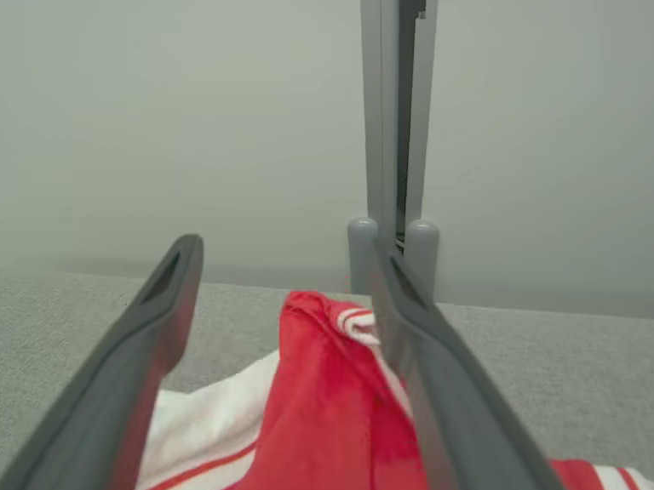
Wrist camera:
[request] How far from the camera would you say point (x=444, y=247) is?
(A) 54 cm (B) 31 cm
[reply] A
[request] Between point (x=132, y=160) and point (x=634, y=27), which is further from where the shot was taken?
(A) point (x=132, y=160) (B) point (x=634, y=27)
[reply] A
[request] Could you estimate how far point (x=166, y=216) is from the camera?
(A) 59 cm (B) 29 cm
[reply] A
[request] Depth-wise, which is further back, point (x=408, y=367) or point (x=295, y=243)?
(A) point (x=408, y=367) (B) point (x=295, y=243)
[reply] B
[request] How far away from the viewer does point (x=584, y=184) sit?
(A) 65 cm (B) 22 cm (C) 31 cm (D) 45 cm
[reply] D
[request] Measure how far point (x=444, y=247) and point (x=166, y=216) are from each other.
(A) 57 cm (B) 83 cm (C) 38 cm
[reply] C
